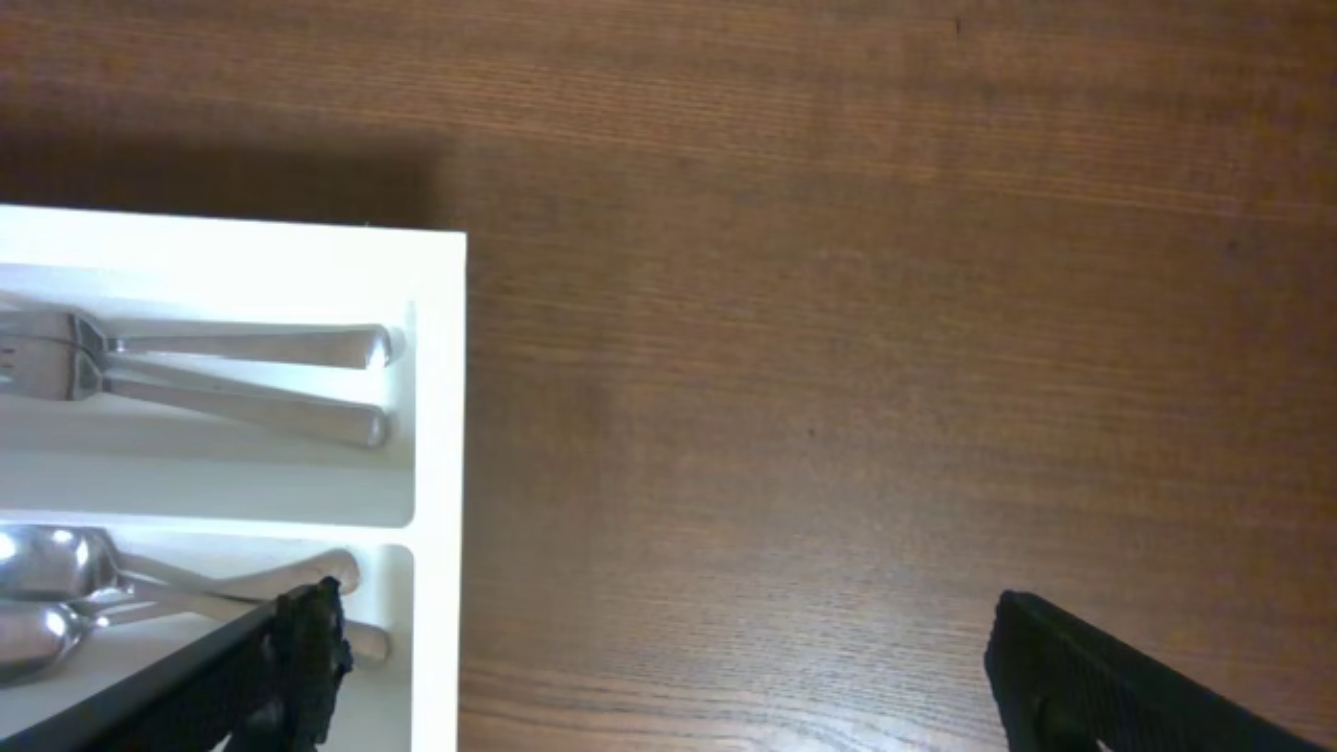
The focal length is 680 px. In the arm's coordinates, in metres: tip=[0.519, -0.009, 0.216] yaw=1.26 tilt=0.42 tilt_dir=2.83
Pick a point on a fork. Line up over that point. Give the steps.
Fork: at (49, 368)
Spot straight below the gripper: (664, 446)
Error right in the image ≈ -0.277 m
Error up in the image ≈ 0.035 m
Image right, in the arm's axes = (cos(yaw), sin(yaw)) = (cos(1.26), sin(1.26)) = (0.306, 0.952)
Image up, in the arm's axes = (-sin(yaw), cos(yaw)) = (-0.952, 0.306)
Move = error right × image right + error up × image up = -0.277 × (0.306, 0.952) + 0.035 × (-0.952, 0.306) = (-0.118, -0.253) m
New position = tip + move = (0.519, -0.009) + (-0.118, -0.253) = (0.401, -0.262) m
Distance to move = √((-0.118)² + (-0.253)²) = 0.279 m
Lined up before moving (within 0.02 m)? 0.279 ≥ 0.02, so no
